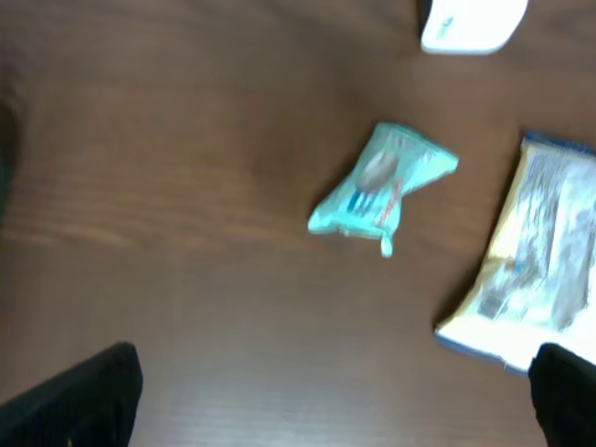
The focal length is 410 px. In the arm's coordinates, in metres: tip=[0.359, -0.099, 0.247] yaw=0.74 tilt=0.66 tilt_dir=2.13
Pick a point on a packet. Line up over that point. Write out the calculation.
Packet: at (405, 162)
Going straight down, the gripper lands at: (288, 321)
Error right in the picture ~ 0.092 m
Error up in the picture ~ 0.130 m
Picture right, in the arm's axes = (cos(yaw), sin(yaw)) = (cos(0.74), sin(0.74)) = (0.738, 0.674)
Picture up, in the arm's axes = (-sin(yaw), cos(yaw)) = (-0.674, 0.738)
Move = error right * picture right + error up * picture up = 0.092 * (0.738, 0.674) + 0.130 * (-0.674, 0.738) = (-0.020, 0.158) m
Goal = tip + move = (0.359, -0.099) + (-0.020, 0.158) = (0.339, 0.059) m
Length of the move = sqrt((-0.020)**2 + 0.158**2) = 0.159 m
Lined up already (within 0.02 m)? 0.159 >= 0.02, so no
